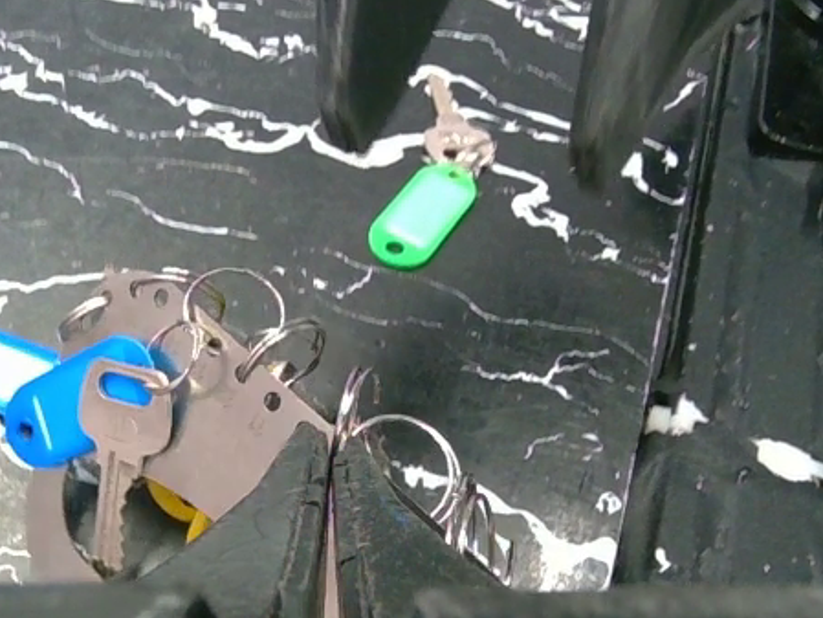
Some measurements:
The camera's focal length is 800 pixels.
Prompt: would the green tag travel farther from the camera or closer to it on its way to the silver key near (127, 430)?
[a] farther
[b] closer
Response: [b]

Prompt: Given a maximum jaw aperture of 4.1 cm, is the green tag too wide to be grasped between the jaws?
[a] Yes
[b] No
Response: [b]

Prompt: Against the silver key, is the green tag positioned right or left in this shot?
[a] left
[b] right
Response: [b]

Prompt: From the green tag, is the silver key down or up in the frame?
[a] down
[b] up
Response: [a]

